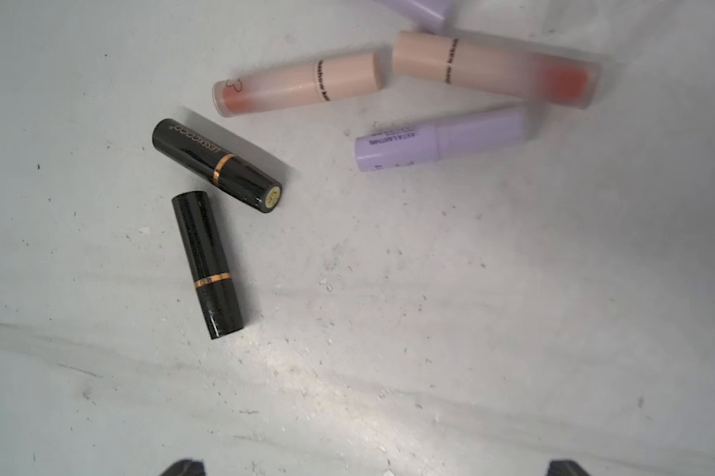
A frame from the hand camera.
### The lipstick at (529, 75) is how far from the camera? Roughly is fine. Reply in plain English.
The estimated depth of the lipstick at (529, 75) from the camera is 18 centimetres.

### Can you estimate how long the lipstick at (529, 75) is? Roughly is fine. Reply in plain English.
Lengthwise, the lipstick at (529, 75) comes in at around 9 centimetres.

